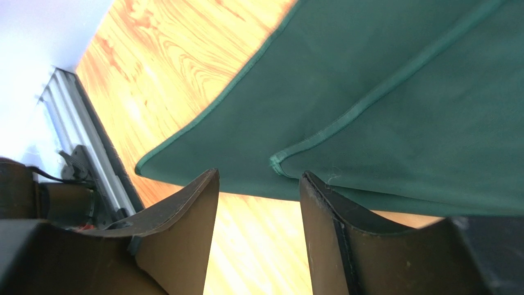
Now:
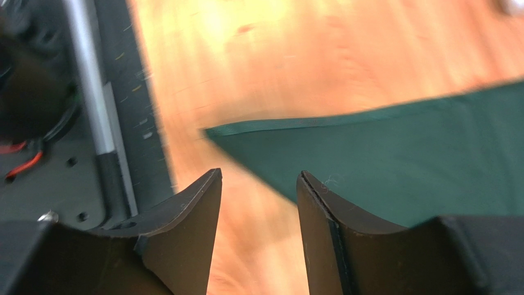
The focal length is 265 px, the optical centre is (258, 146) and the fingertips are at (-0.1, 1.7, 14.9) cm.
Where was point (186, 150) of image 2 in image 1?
[145, 189]
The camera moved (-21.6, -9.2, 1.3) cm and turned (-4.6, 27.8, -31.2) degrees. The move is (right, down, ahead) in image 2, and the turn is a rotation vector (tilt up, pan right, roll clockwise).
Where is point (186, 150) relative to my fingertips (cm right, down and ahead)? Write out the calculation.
In image 1: (145, 189)
Lens distortion: small
With the camera's turn undone = (145, 189) rotated by (4.6, -27.8, 31.2) degrees = (-64, 43)
Parallax in x = -64 − 186 = -250 px
Pixels from centre = -64 − 258 = -322 px
Depth = (focal length × move right − pixels from centre × move ahead) ÷ parallax = (265 × (-21.6) − (-322) × 1.3) ÷ (-250) = (-5724 − (-418.6)) ÷ (-250) = -5305.4 ÷ (-250) = 21.2 cm
Right of the camera = (x − centre x) × depth ÷ focal length = (186 − 258) × 21.2 ÷ 265 = -5.8 cm
Down from the camera = (y − centre y) × depth ÷ focal length = (150 − 146) × 21.2 ÷ 265 = 0.3 cm
Offset = (right, down, depth) − fingertips = (-5.8, 0.3, 21.2) − (-0.1, 1.7, 14.9) = (-5.7, -1.4, 6.3) cm
Would the fingertips close on that exact spot? no
